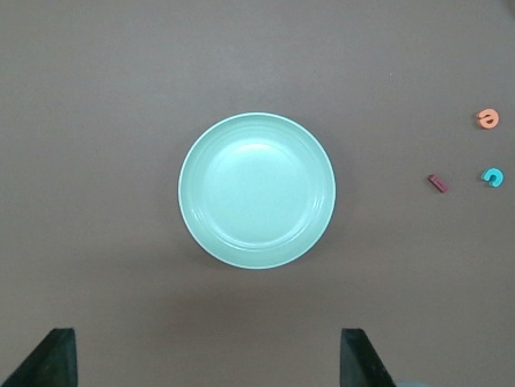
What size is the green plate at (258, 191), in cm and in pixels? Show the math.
Physical size ≈ 19.7 cm
Edge pixels: (178, 190), (335, 190)
Apparent size = 335 - 178 = 157 px
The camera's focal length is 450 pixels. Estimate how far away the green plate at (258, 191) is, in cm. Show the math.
Distance from the camera = focal length × physical size / apparent size = 450 × 19.7 / 157 = 56.5 cm
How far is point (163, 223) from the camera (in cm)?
59.1
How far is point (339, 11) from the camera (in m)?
0.578
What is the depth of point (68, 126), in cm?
58.3
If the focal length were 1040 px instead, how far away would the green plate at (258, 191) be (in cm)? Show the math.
Distance from the camera = focal length × physical size / apparent size = 1040 × 19.7 / 157 = 130.5 cm
